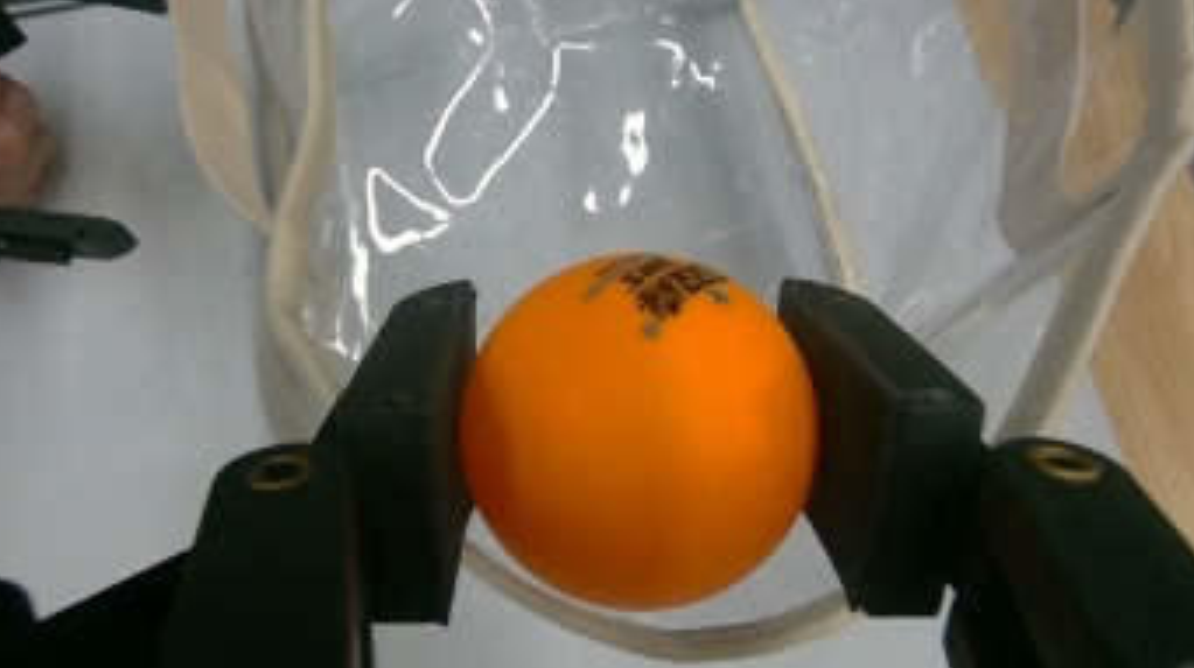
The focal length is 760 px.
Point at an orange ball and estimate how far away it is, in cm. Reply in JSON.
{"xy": [635, 428], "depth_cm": 8.1}
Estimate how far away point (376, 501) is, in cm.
7.8
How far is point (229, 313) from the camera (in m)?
0.343
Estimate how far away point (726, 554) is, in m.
0.083
